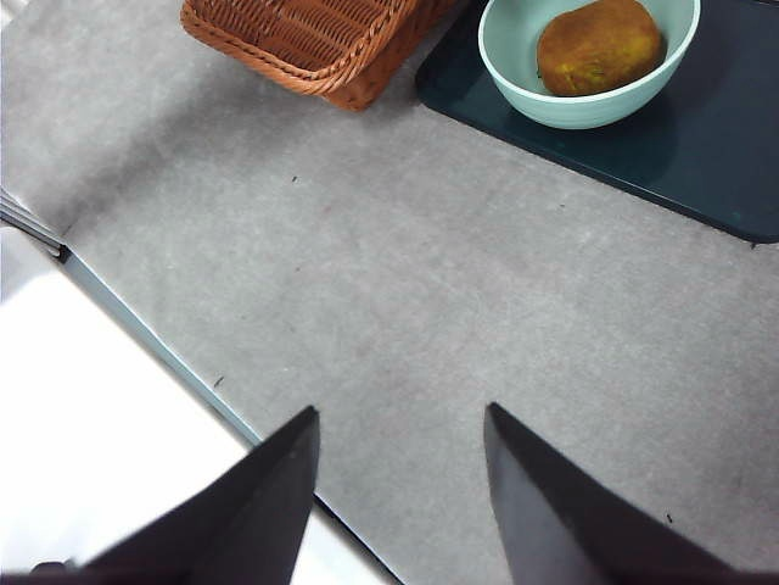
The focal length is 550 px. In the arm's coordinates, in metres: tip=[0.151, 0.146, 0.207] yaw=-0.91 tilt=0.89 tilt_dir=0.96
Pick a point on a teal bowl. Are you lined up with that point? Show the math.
Teal bowl: at (513, 24)
Where the gripper would land, going straight down: (524, 505)
Error right in the image ≈ 0.026 m, ignoring height (the point only appears left of the landing spot because of the viewpoint)
Error up in the image ≈ 0.286 m
Image right, in the arm's axes = (cos(yaw), sin(yaw)) = (cos(-0.91), sin(-0.91)) = (0.614, -0.790)
Image up, in the arm's axes = (-sin(yaw), cos(yaw)) = (0.790, 0.614)
Move = error right * image right + error up * image up = 0.026 * (0.614, -0.790) + 0.286 * (0.790, 0.614) = (0.242, 0.155) m
Goal = tip + move = (0.151, 0.146) + (0.242, 0.155) = (0.393, 0.301) m
Distance to move = sqrt(0.242^2 + 0.155^2) = 0.287 m
Lined up (within 0.02 m)? 0.287 >= 0.02, so no
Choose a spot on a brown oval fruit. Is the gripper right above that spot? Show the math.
Brown oval fruit: at (601, 45)
Where the gripper would land, going straight down: (524, 505)
Error right in the image ≈ 0.074 m
Error up in the image ≈ 0.240 m
Image right, in the arm's axes = (cos(yaw), sin(yaw)) = (cos(-0.91), sin(-0.91)) = (0.614, -0.790)
Image up, in the arm's axes = (-sin(yaw), cos(yaw)) = (0.790, 0.614)
Move = error right * image right + error up * image up = 0.074 * (0.614, -0.790) + 0.240 * (0.790, 0.614) = (0.235, 0.089) m
Goal = tip + move = (0.151, 0.146) + (0.235, 0.089) = (0.386, 0.235) m
Distance to move = sqrt(0.235^2 + 0.089^2) = 0.251 m
Lined up (within 0.02 m)? 0.251 >= 0.02, so no
